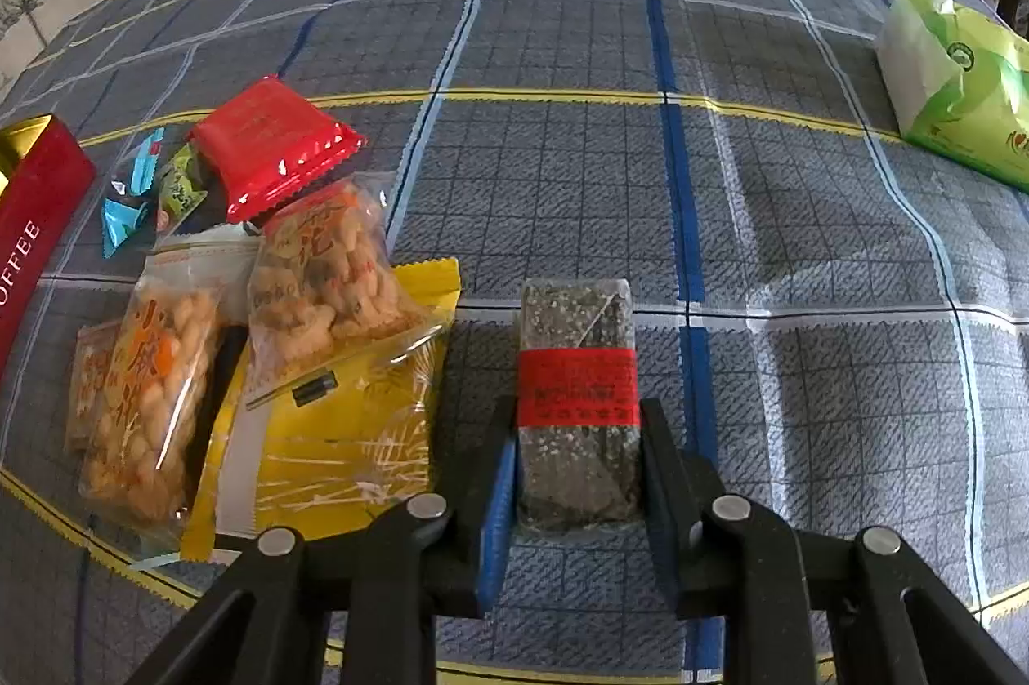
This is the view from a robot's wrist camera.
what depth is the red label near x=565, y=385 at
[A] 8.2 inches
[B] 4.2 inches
B
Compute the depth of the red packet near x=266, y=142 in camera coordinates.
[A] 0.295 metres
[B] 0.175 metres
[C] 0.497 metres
B
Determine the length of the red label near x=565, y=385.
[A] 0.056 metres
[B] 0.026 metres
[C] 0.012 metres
B
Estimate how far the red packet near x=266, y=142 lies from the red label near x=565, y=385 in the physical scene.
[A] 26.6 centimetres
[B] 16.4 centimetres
B
